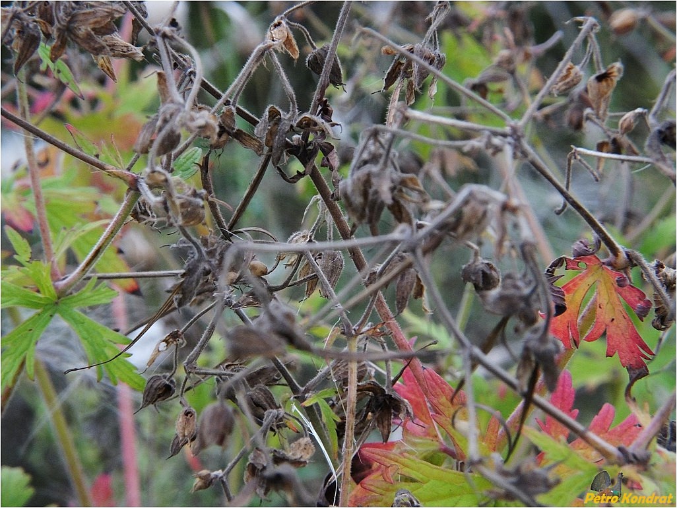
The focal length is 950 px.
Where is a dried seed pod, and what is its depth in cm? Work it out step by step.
Pixel: (253, 342)
Opposite edges: (225, 338), (284, 346)
Span in pixels = √((284 − 225)² + (346 − 338)²) = 60 px
Actual span ≈ 1.1 cm
Depth = focal length × actual span / span in pixels = 950 × 1.1 / 60 = 17.4 cm
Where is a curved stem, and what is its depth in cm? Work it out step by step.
Pixel: (99, 246)
Opposite edges: (61, 295), (139, 193)
Span in pixels = √((139 − 61)² + (295 − 193)²) = 128 px
Actual span ≈ 3.2 cm
Depth = focal length × actual span / span in pixels = 950 × 3.2 / 128 = 23.8 cm
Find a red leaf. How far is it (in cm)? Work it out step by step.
Pixel: (603, 311)
Opposite edges: (567, 258), (643, 366)
Span in pixels = √((643 − 567)² + (366 − 258)²) = 132 px
Actual span ≈ 3.4 cm
Depth = focal length × actual span / span in pixels = 950 × 3.4 / 132 = 24.5 cm
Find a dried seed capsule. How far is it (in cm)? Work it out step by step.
Pixel: (214, 426)
Opposite edges: (196, 454), (227, 404)
Span in pixels = √((227 − 196)² + (454 − 404)²) = 59 px
Actual span ≈ 1.1 cm
Depth = focal length × actual span / span in pixels = 950 × 1.1 / 59 = 17.7 cm
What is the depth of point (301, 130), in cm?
22.0
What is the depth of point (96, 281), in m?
0.26
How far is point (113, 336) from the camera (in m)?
0.26
